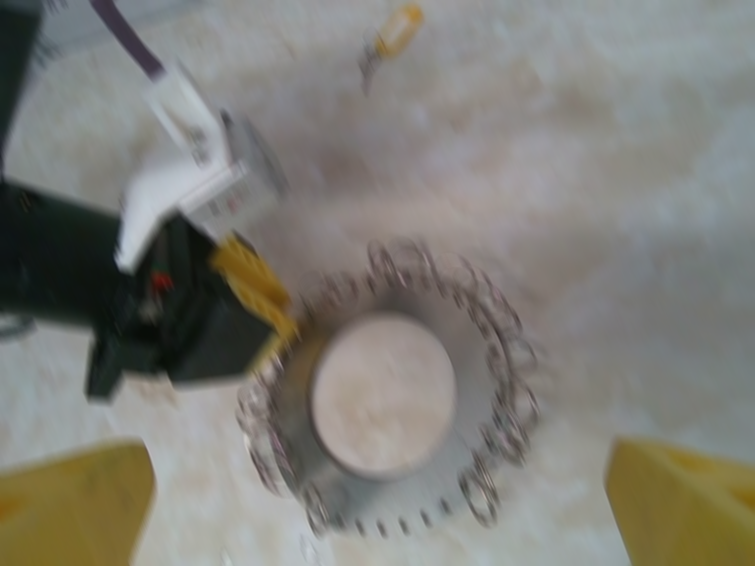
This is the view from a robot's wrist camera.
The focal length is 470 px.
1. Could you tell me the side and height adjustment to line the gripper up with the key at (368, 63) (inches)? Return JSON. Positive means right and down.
{"right_in": -0.2, "down_in": -2.9}
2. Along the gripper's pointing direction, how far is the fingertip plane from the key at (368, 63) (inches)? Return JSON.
{"estimate_in": 13.3}
